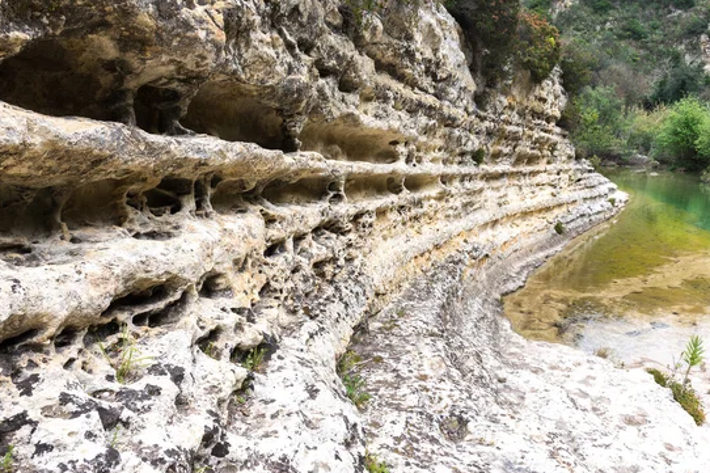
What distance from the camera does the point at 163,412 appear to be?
2905 mm

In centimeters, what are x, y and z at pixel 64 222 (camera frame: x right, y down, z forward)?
(-202, -10, 371)

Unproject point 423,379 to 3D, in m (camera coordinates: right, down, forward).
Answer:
(0.68, 1.42, 5.39)

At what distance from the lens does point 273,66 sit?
5531 mm

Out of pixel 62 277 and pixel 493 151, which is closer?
pixel 62 277

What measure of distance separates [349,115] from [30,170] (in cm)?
550

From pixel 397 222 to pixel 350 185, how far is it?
1428 millimetres

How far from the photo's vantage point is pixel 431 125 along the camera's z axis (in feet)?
37.2

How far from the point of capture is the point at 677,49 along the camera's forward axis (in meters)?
69.0

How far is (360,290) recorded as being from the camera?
23.4ft

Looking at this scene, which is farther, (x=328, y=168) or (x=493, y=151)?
(x=493, y=151)

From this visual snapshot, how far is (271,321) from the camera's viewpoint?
194 inches

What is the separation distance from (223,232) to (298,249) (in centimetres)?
170

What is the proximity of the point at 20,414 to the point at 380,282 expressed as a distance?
5.88 m

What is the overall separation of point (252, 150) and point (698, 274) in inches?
572

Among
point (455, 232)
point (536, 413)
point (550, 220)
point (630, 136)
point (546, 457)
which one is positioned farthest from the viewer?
point (630, 136)

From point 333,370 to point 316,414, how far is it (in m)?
1.15

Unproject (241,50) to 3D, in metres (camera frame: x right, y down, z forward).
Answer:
(-1.08, -1.78, 5.09)

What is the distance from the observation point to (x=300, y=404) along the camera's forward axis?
3.82 meters

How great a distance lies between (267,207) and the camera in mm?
5881

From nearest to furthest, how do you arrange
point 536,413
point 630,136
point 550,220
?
point 536,413 < point 550,220 < point 630,136

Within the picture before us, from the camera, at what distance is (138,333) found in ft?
11.5

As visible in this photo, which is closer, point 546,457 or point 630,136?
point 546,457
